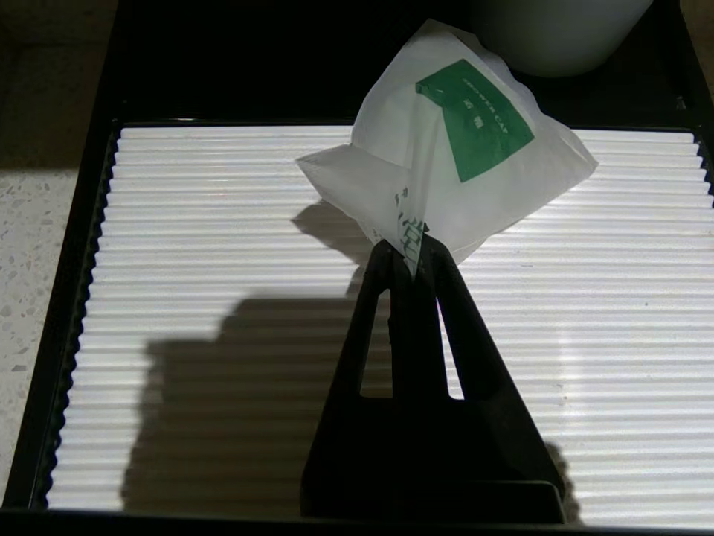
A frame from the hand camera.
**Point <705, 202> and the white sachet at <454, 159>: which of them is farther from the lens?**
Point <705, 202>

**Tell me if point <31, 185> is farther away than point <282, 230>.**
Yep

**Tell me the distance between the white sachet at <454, 159> and point <637, 418>.**
8.8 cm

**More than 20 cm between the camera and point <323, 217>?**
Nope

**Next, the distance between point <323, 217> and point <212, 313>.**
4.5 cm

